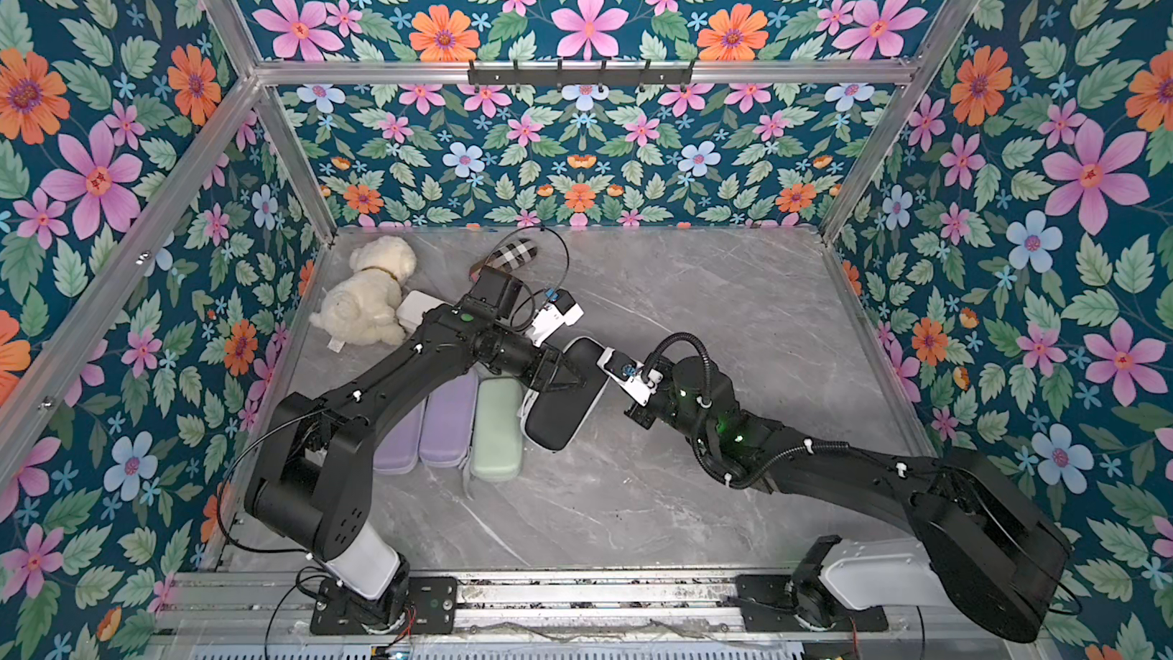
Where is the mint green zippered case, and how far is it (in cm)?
(497, 452), 86.5 cm
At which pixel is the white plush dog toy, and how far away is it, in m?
(365, 305), 0.989 m
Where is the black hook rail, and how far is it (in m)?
(516, 78), 0.941 m
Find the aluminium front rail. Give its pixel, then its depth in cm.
(202, 605), 76.7 cm
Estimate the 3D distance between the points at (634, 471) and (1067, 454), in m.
0.588
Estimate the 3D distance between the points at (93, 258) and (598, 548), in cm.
79.3
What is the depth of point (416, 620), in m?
0.738
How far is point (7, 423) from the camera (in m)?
0.518
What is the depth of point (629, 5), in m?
0.875
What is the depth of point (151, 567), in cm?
74.1
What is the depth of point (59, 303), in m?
0.609
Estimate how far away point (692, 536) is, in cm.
81.4
